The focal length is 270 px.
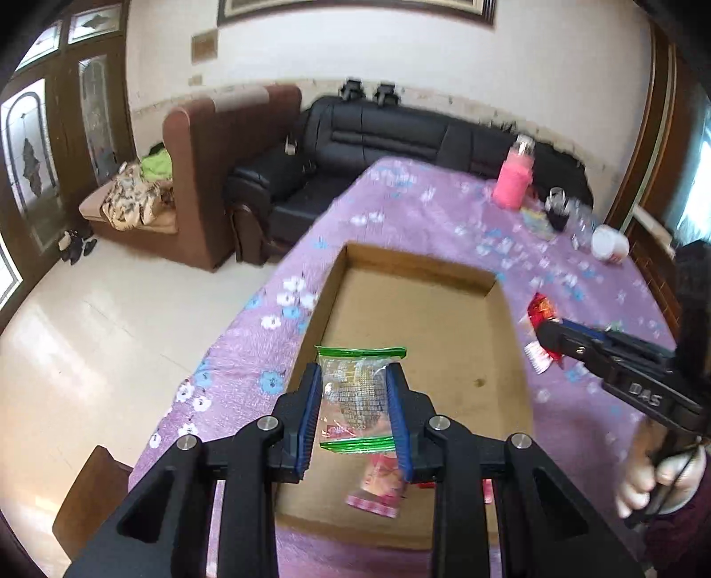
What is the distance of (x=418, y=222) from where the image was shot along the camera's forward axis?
1.481ft

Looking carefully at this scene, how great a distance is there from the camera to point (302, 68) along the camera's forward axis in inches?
52.45

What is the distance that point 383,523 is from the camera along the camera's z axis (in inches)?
6.13

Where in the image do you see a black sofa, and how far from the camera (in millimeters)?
(378, 134), 1340 millimeters

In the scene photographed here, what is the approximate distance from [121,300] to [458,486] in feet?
6.114

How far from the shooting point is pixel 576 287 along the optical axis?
383mm

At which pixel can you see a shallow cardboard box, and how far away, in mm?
[452,326], 302 mm

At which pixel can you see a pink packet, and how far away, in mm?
[382, 485], 167 mm

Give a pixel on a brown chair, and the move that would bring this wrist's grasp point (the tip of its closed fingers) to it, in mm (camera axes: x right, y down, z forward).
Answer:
(209,178), offset (-677, -600, 935)

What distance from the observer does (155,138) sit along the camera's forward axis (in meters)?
1.883

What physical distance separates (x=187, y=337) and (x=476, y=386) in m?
1.272

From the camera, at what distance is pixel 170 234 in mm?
1258

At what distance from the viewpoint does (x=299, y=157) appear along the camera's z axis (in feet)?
4.466

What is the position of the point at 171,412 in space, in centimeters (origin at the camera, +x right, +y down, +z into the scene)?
(-16.7, 10.5, 19.4)

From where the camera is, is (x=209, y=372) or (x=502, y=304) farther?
(x=502, y=304)

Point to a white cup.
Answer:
(611, 245)

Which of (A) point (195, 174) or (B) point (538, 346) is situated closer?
(B) point (538, 346)

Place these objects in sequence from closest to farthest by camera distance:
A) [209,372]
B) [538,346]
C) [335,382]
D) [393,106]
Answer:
1. [335,382]
2. [209,372]
3. [538,346]
4. [393,106]

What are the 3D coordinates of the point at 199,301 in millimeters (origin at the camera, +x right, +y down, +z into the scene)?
(-807, 15, 1272)

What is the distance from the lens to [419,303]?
0.322 metres

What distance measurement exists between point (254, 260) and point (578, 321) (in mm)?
1487

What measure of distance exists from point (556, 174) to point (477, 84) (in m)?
0.728
